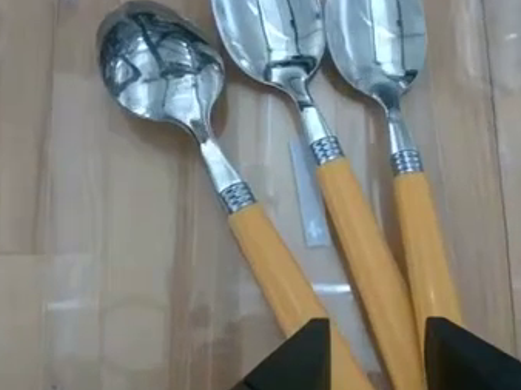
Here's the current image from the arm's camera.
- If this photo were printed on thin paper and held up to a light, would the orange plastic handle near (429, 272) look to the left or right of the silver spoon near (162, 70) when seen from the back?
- Left.
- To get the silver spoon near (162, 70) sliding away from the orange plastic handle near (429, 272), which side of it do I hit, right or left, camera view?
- Right.
